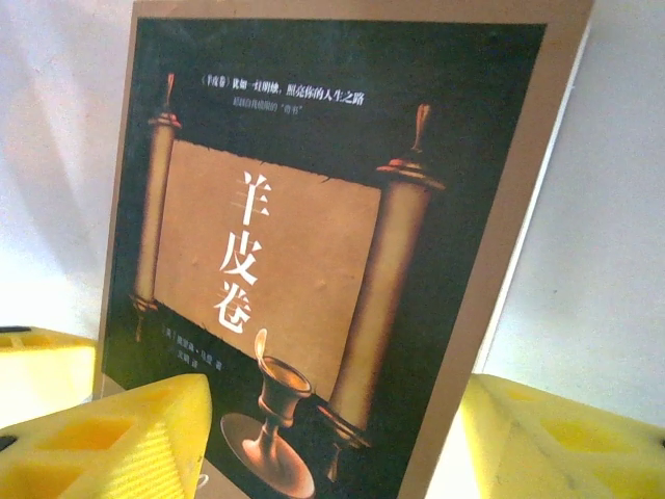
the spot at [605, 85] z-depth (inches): 3.5
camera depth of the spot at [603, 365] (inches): 3.6
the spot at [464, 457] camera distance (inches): 4.3
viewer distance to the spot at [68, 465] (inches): 2.3
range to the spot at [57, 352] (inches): 6.5
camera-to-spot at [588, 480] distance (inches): 2.1
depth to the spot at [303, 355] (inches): 4.2
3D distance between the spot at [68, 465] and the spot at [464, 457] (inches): 3.7
